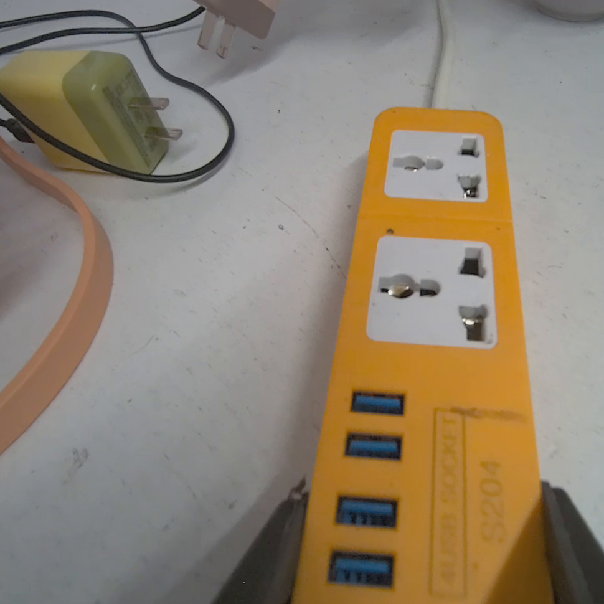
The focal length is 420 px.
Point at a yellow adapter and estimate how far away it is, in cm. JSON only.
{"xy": [77, 90], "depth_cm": 16.8}
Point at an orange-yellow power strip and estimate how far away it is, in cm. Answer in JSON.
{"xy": [426, 514], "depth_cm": 8.5}
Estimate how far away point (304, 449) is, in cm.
12.5
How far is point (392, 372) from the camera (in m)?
0.102
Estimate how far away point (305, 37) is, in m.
0.266
